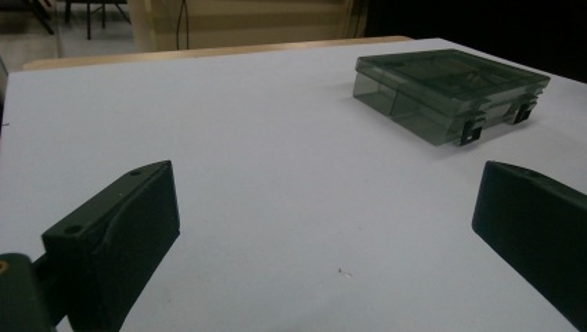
Of the spot at pixel (75,40) and the spot at pixel (356,238), which has the smaller depth? Reply in plain English. That would be the spot at pixel (356,238).
In this picture, how far from the camera is the spot at pixel (223,129)? Roughly is fine. Reply in plain English. I'd say 274 millimeters.
What's the length of the vector from the spot at pixel (356,238) to the spot at pixel (223,129)? Roughly is fine. Reply in plain English. The distance is about 156 millimeters.
What is the depth value of the spot at pixel (200,316)? Roughly is fine. Reply in plain English. It's about 137 millimeters away.
Depth to the spot at pixel (506,87), please. Roughly is fine. Reply in plain English. I'd estimate 313 millimeters.
Give the depth of the spot at pixel (338,313) relative to the camera. Roughly is fine. Reply in plain English. I'd estimate 146 millimeters.
